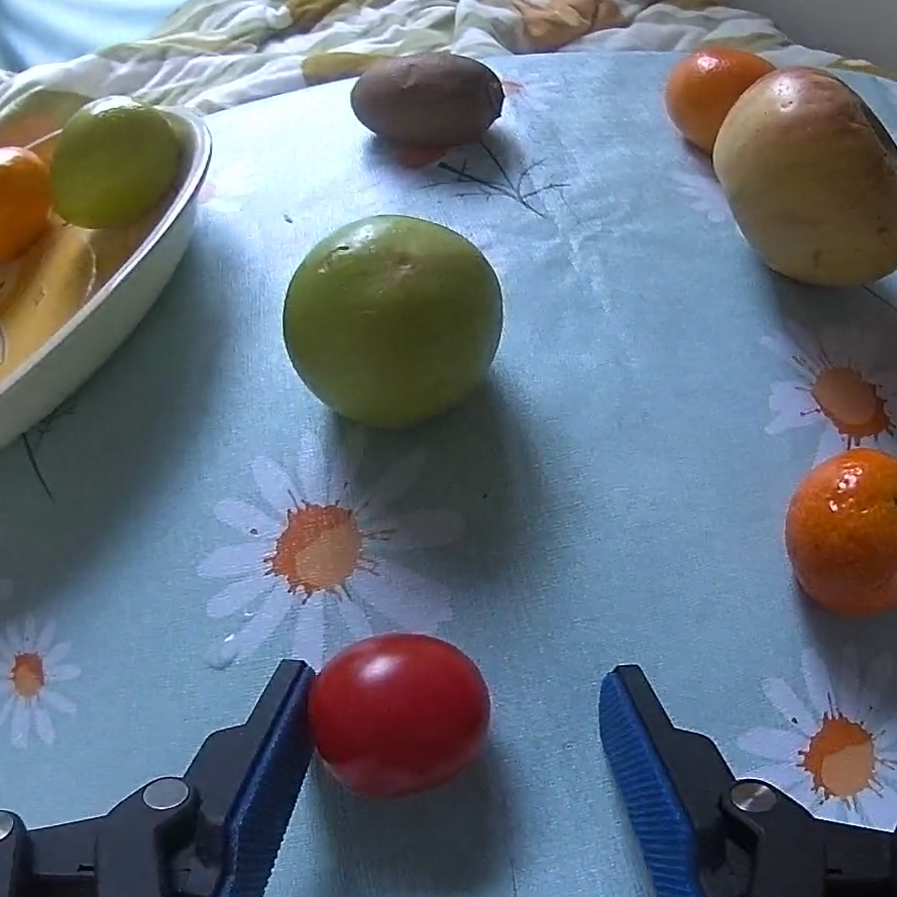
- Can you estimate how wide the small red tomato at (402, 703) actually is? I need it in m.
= 0.032
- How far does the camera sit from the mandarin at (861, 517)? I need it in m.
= 0.106
